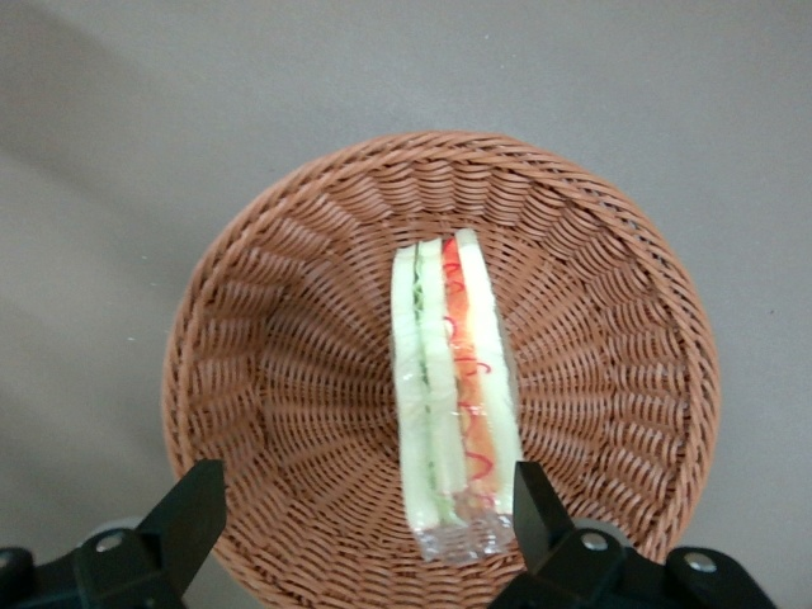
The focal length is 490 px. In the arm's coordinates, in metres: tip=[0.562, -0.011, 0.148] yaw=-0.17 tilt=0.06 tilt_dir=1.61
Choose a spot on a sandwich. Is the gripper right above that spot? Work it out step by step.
Sandwich: at (454, 382)
Where the gripper would land: (391, 375)
Error right in the image ≈ 0.031 m
Error up in the image ≈ 0.015 m
Image right, in the arm's axes = (cos(yaw), sin(yaw)) = (cos(-0.17), sin(-0.17)) = (0.986, -0.169)
Image up, in the arm's axes = (-sin(yaw), cos(yaw)) = (0.169, 0.986)
Move = error right * image right + error up * image up = 0.031 * (0.986, -0.169) + 0.015 * (0.169, 0.986) = (0.033, 0.010) m
Goal = tip + move = (0.562, -0.011) + (0.033, 0.010) = (0.595, -0.001) m
Length of the move = sqrt(0.033^2 + 0.010^2) = 0.034 m
Lined up (within 0.02 m)? 0.034 >= 0.02, so no
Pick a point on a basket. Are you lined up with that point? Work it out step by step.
Basket: at (281, 316)
Where the gripper would land: (391, 375)
Error right in the image ≈ -0.067 m
Error up in the image ≈ 0.035 m
Image right, in the arm's axes = (cos(yaw), sin(yaw)) = (cos(-0.17), sin(-0.17)) = (0.986, -0.169)
Image up, in the arm's axes = (-sin(yaw), cos(yaw)) = (0.169, 0.986)
Move = error right * image right + error up * image up = -0.067 * (0.986, -0.169) + 0.035 * (0.169, 0.986) = (-0.060, 0.046) m
Goal = tip + move = (0.562, -0.011) + (-0.060, 0.046) = (0.502, 0.035) m
Length of the move = sqrt((-0.060)^2 + 0.046^2) = 0.076 m
Lined up (within 0.02 m)? 0.076 >= 0.02, so no
